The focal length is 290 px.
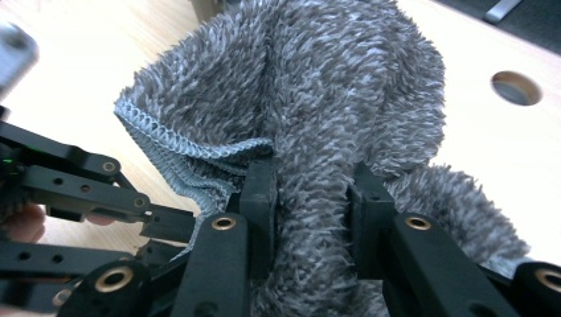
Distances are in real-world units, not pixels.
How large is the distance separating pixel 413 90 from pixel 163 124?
0.087 metres

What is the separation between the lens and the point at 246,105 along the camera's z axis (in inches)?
3.74

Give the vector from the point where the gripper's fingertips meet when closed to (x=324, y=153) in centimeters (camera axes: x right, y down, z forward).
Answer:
(0.4, -0.8, -3.0)

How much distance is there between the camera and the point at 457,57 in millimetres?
327

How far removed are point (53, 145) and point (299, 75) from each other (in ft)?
0.374

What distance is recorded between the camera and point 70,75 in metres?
0.301

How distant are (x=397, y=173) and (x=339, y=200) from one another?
0.033 metres

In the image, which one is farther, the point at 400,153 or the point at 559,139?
the point at 559,139

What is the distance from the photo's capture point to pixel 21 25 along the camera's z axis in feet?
1.106

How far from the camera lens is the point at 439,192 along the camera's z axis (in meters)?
0.095

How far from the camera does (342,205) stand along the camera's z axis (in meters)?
0.081

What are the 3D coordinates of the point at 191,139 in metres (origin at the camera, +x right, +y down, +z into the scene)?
(-0.027, -0.006, 0.088)

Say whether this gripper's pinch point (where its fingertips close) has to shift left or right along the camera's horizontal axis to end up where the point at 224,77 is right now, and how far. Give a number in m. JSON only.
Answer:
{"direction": "left", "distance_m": 0.026}

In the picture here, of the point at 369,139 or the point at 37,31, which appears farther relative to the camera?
the point at 37,31

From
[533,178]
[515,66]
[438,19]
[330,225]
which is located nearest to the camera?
[330,225]

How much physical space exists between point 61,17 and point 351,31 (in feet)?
1.343

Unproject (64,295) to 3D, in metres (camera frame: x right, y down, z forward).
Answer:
(-0.081, 0.052, 0.107)

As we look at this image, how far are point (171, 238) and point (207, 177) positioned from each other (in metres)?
0.062

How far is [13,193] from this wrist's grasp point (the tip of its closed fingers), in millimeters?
117

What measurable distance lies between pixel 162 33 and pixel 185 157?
11.94 inches

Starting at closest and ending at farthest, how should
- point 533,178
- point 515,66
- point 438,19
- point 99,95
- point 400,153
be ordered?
point 400,153 → point 533,178 → point 99,95 → point 515,66 → point 438,19

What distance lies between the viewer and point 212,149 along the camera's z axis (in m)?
0.090

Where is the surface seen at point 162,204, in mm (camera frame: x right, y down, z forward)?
(-97, 38, 237)

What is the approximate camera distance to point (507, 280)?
6.3 centimetres

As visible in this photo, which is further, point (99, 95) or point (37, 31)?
point (37, 31)

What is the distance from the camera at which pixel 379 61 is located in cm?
8.6

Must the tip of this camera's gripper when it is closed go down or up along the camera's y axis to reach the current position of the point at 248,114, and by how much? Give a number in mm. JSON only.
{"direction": "up", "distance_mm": 21}
